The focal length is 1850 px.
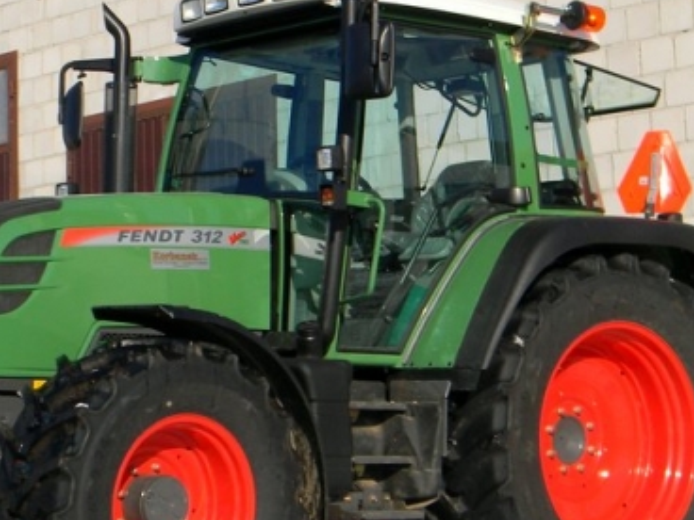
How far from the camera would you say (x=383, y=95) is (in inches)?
258

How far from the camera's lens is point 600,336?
25.2 ft

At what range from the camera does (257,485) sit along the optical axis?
20.7 ft

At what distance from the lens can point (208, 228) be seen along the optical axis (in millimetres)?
6947

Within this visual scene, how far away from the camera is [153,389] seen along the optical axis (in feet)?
19.8

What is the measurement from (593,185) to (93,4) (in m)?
9.71

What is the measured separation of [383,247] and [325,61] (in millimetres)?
808

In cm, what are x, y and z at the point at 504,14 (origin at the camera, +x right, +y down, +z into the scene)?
(66, -104, 783)

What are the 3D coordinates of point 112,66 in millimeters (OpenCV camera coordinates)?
(-992, -817, 7756)

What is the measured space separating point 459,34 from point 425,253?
992mm

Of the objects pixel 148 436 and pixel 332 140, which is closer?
pixel 148 436

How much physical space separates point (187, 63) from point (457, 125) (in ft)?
3.92

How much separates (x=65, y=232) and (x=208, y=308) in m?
0.62

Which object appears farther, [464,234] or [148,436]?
[464,234]

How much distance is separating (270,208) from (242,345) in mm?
928

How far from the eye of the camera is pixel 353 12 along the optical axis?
22.1ft

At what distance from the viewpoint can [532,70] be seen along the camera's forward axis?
811 cm

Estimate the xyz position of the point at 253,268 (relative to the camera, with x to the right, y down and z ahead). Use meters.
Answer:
(-0.36, 0.03, 7.06)

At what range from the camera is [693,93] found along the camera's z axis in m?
12.8

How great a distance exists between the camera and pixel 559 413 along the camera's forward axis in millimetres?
7650

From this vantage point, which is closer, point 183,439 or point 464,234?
point 183,439
